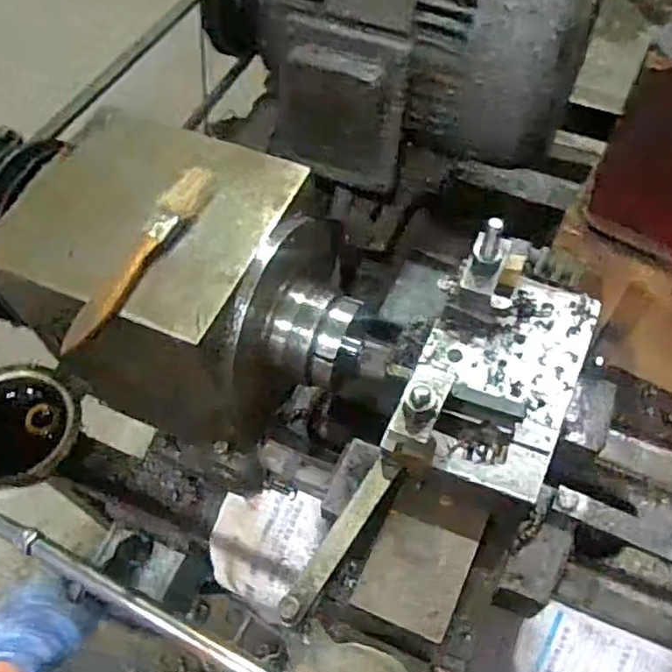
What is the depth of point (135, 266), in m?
0.398
